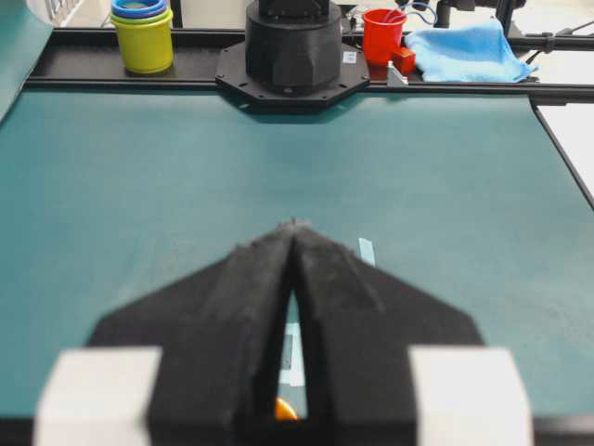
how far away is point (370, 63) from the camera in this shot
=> Approximately 90.9 cm
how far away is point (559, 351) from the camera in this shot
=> Approximately 45.5 cm
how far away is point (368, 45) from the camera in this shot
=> Approximately 89.7 cm
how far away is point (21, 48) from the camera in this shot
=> Approximately 85.0 cm
